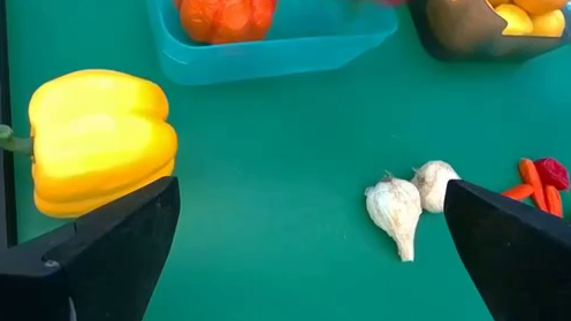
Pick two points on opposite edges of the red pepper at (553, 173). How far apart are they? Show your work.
Real span ≈ 3.4 cm
Edge pixels: (547, 158), (560, 190)
Span in pixels = √((560 - 547)² + (190 - 158)²) = 35 px
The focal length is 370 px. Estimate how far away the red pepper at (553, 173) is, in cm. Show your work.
Distance from the camera = focal length × real span / span in pixels = 370 × 3.4 / 35 = 35.9 cm
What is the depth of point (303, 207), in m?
0.285
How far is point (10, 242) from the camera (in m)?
0.204
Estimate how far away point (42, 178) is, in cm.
16.4
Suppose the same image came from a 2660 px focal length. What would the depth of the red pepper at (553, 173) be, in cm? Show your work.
Distance from the camera = focal length × real span / span in pixels = 2660 × 3.4 / 35 = 258.4 cm
